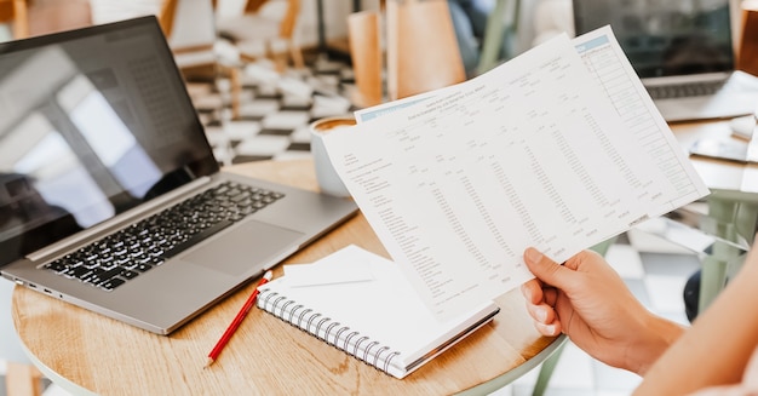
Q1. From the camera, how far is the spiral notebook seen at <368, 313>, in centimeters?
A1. about 98.9 centimeters

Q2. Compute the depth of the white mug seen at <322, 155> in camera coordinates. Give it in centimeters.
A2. about 122.6 centimeters

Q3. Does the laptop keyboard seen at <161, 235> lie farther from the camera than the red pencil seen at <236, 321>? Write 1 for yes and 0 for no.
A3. 1

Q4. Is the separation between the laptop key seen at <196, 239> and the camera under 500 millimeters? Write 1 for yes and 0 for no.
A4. 0

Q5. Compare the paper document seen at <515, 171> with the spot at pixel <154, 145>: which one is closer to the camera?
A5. the paper document seen at <515, 171>

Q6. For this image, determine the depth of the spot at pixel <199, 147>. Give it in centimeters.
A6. about 129.4 centimeters

